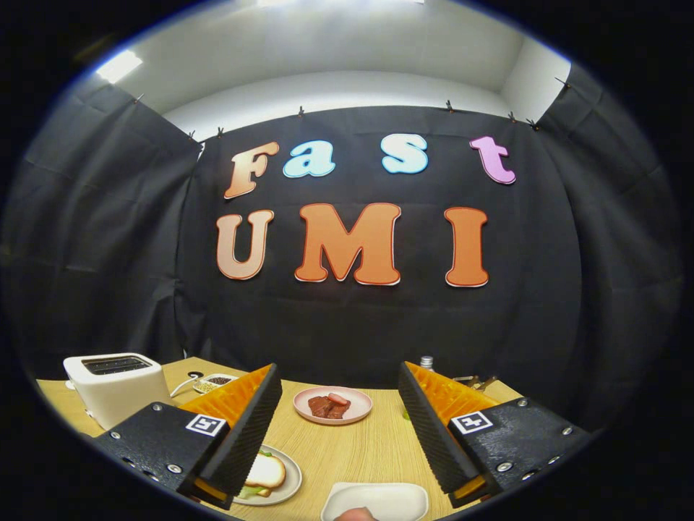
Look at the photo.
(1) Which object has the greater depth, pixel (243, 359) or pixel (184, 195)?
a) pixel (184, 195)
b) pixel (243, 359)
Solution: a)
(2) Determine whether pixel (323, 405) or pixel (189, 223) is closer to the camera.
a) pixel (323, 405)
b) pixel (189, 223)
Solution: a)
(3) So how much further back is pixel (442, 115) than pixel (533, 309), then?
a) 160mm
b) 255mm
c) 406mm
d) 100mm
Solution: b)
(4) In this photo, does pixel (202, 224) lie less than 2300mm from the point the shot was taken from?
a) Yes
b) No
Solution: a)
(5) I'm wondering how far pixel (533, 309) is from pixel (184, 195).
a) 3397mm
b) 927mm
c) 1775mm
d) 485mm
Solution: c)
